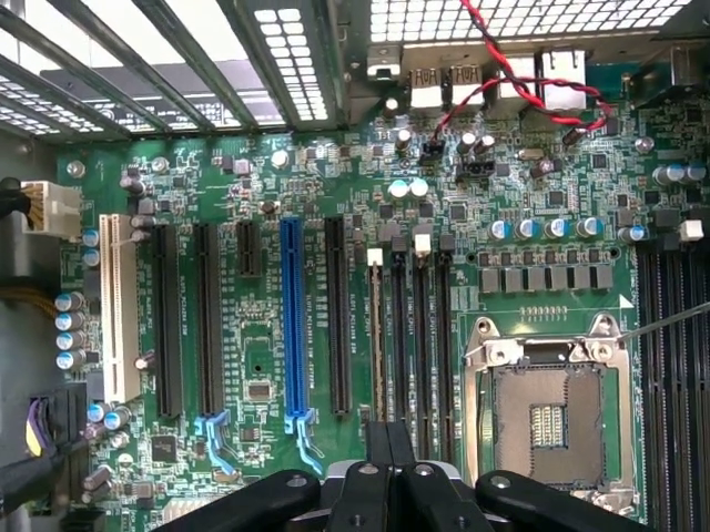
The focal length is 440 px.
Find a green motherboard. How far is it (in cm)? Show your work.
Location: (264, 246)
Edges: (86, 320), (635, 308)
Apparent size = sqrt((635 - 86)**2 + (320 - 308)**2) = 549 px
Real size ~ 26.2 cm
Depth = focal length * real size / apparent size = 440 * 26.2 / 549 = 21.0 cm
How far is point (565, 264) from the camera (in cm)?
20.4
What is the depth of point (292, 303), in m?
0.201
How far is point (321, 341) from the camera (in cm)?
20.7
